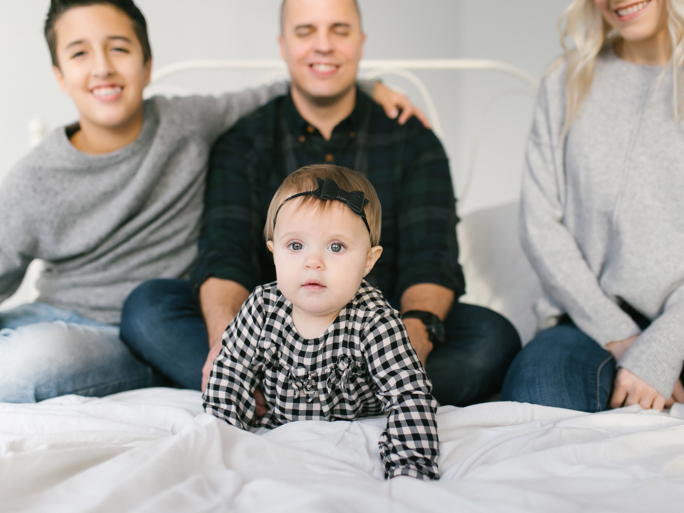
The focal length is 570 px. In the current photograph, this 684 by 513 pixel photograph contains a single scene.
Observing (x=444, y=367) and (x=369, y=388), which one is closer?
(x=369, y=388)

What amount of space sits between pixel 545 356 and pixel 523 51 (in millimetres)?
2405

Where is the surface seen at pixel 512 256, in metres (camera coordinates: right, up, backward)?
(0.54, 0.00, -1.82)

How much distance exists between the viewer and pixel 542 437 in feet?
2.91

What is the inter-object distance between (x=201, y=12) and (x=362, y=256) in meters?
2.06

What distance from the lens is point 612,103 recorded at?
4.40 ft

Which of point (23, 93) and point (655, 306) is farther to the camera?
point (23, 93)

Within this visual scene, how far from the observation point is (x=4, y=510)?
64cm

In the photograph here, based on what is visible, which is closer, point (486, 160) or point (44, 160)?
point (44, 160)

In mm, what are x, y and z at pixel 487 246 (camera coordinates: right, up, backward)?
(476, 33, -1867)

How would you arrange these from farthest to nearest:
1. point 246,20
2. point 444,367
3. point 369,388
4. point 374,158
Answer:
point 246,20 > point 374,158 > point 444,367 > point 369,388

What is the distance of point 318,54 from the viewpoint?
4.70 ft

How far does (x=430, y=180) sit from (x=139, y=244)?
0.78 meters

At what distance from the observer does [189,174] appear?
1482 mm

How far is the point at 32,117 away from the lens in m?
2.15

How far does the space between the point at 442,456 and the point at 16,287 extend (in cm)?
115

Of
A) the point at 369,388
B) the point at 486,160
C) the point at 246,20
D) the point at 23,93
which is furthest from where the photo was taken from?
the point at 486,160

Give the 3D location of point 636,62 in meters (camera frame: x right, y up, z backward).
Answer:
(0.69, 0.45, -1.34)

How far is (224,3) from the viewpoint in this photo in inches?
100

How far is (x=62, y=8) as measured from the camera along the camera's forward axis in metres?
1.31

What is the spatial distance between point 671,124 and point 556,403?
0.68 metres

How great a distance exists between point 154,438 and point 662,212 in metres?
1.13

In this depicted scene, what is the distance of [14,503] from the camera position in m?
0.65
